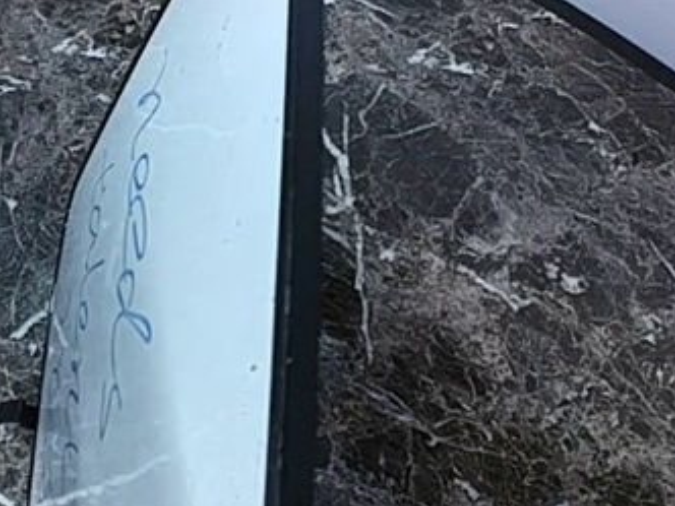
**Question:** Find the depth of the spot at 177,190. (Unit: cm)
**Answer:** Approximately 16.3 centimetres.

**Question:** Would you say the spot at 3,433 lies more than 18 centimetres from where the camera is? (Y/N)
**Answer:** Y.

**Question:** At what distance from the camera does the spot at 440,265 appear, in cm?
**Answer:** Approximately 39.4 centimetres.

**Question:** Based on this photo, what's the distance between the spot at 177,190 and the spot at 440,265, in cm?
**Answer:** Approximately 25.1 centimetres.

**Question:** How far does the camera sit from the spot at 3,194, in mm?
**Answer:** Approximately 413 millimetres.

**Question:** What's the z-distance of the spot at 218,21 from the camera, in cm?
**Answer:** Approximately 16.3 centimetres.

